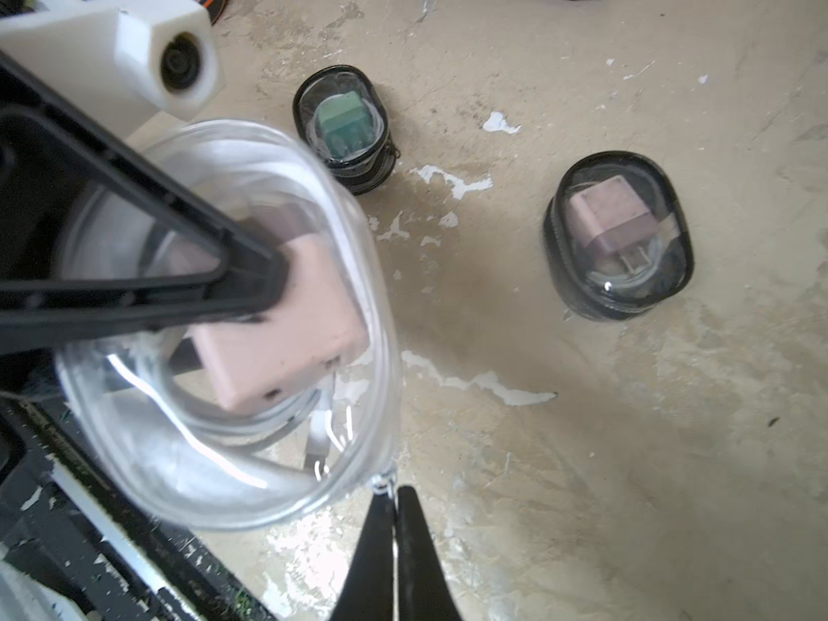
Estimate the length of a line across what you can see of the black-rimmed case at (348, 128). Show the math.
True span ≈ 11.0 cm
Edge pixels: (312, 75), (383, 181)
Span in pixels = √((383 − 312)² + (181 − 75)²) = 128 px
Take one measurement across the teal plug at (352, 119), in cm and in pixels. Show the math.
True span ≈ 4.5 cm
Edge pixels: (321, 135), (370, 111)
Span in pixels = √((370 − 321)² + (135 − 111)²) = 55 px
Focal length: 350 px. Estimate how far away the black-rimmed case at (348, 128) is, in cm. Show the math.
Distance = focal length × true span / span in pixels = 350 × 11.0 / 128 = 30.1 cm
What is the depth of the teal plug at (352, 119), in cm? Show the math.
Distance = focal length × true span / span in pixels = 350 × 4.5 / 55 = 28.6 cm
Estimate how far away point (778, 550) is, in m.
0.185
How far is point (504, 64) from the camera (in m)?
0.324
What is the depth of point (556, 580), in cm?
19.8
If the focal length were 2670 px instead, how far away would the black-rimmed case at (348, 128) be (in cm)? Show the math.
Distance = focal length × true span / span in pixels = 2670 × 11.0 / 128 = 229.5 cm
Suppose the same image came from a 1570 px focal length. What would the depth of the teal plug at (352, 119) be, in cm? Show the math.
Distance = focal length × true span / span in pixels = 1570 × 4.5 / 55 = 128.5 cm
